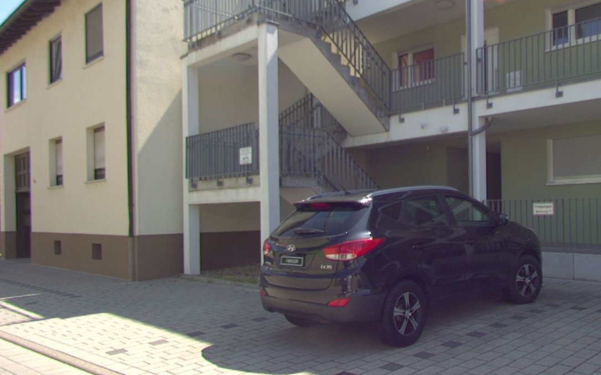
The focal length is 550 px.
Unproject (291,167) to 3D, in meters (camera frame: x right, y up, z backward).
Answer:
(-0.13, 0.37, -10.67)

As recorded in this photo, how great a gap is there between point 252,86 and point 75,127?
4764mm

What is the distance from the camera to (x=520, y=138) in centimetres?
1247

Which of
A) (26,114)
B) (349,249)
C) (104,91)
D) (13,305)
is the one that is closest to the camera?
(349,249)

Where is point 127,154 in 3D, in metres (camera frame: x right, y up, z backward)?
(-3.73, 0.70, -12.70)

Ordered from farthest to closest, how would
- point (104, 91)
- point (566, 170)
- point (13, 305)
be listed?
point (104, 91) → point (566, 170) → point (13, 305)

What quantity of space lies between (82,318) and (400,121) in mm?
9238

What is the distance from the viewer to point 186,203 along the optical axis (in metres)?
12.5

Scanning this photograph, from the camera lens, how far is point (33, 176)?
18296 millimetres

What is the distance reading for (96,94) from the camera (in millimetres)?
14144

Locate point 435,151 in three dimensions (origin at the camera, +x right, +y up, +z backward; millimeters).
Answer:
(3613, 947, -14405)

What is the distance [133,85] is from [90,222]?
13.0ft

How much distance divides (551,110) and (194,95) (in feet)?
25.0

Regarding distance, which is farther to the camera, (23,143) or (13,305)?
(23,143)

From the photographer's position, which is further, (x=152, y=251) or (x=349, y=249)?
(x=152, y=251)

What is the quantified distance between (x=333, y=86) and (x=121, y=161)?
504cm

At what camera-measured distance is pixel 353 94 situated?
40.2 feet

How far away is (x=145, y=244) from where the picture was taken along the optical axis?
40.8ft

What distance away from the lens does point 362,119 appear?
1290cm

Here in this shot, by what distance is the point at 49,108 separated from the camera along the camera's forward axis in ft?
55.6

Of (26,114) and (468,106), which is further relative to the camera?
(26,114)

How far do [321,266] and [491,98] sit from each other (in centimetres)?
653

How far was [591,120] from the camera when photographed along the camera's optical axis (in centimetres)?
1116
